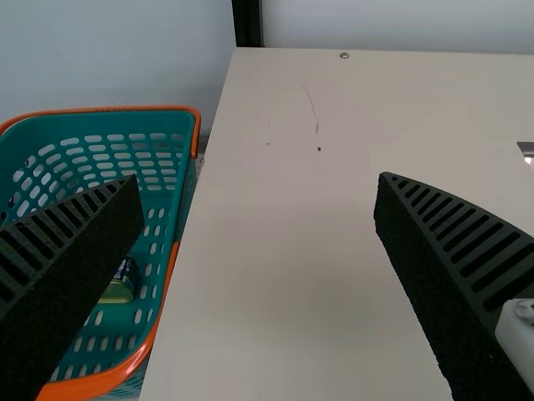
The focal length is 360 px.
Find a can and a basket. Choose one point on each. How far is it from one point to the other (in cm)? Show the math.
Can: pixel (122, 280), depth ~ 49.1 cm
Basket: pixel (176, 121), depth ~ 53.3 cm
Difference in the image plane ~ 23.4 cm
Depth difference = 53.3 - 49.1 = 4.2 cm
Distance = sqrt(difference in the image plane**2 + depth difference**2) = sqrt(23.4**2 + 4.2**2) = 23.8 cm
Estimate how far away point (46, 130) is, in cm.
52.3
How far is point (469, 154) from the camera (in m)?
0.40
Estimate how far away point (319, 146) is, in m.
0.41
